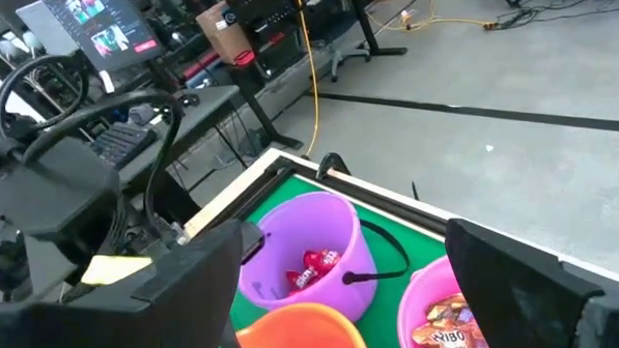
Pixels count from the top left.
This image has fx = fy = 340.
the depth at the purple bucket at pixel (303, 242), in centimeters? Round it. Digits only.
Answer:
54
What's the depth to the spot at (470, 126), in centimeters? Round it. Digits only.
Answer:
195
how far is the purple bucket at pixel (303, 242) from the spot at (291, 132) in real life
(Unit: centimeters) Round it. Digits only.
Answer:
248
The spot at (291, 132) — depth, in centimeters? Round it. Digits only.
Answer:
297
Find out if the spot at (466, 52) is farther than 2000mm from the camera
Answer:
Yes
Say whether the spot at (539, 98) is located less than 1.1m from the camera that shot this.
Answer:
No
